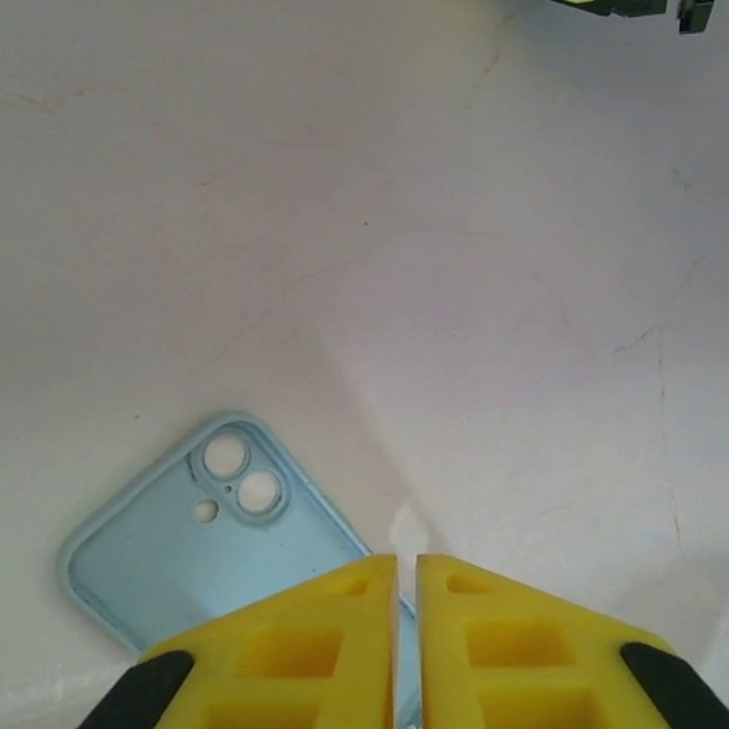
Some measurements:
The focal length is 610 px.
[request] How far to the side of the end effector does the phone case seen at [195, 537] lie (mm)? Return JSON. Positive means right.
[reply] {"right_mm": -67}
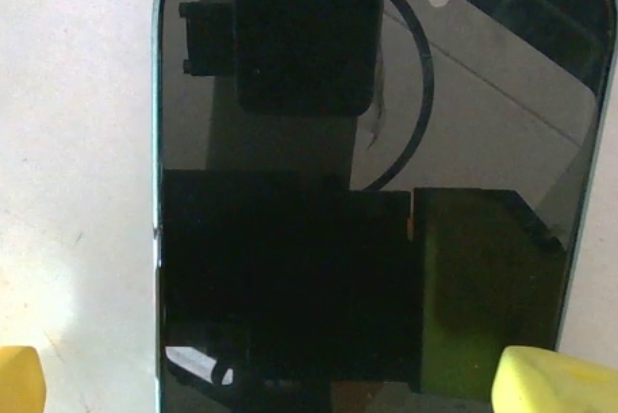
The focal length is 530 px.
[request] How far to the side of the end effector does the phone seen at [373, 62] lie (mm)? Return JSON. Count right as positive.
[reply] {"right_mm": 17}
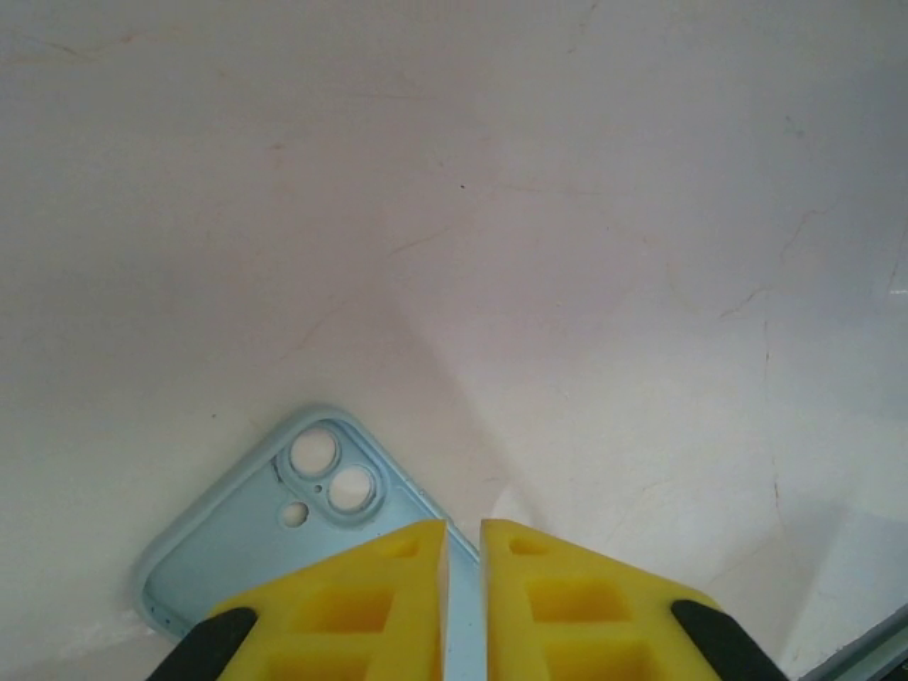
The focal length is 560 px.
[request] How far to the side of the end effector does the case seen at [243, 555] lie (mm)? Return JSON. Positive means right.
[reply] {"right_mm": -62}
